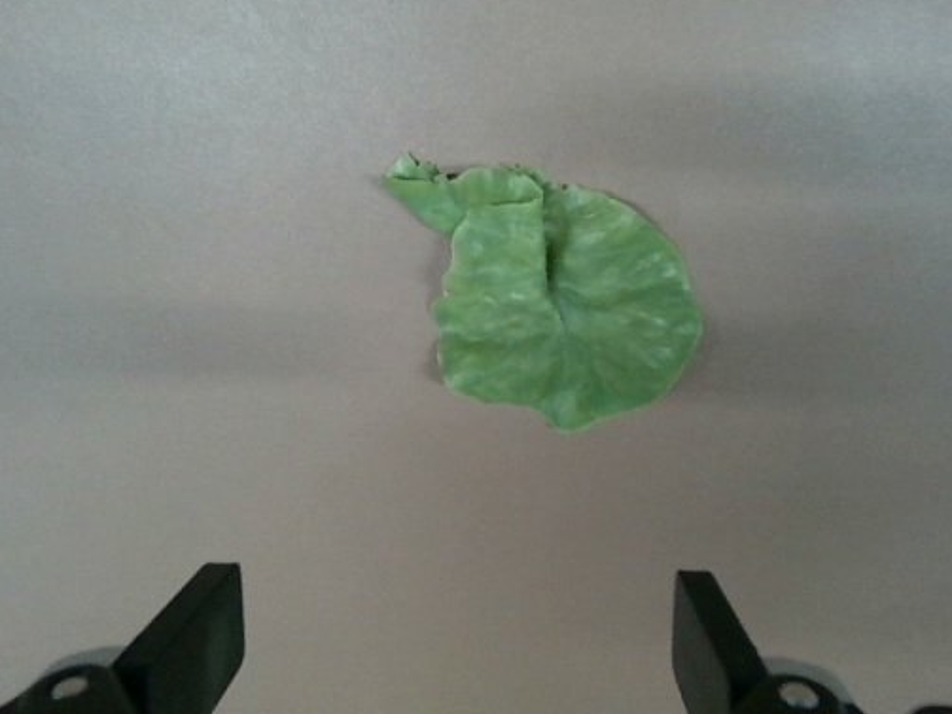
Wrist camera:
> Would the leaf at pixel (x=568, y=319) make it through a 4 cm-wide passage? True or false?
False
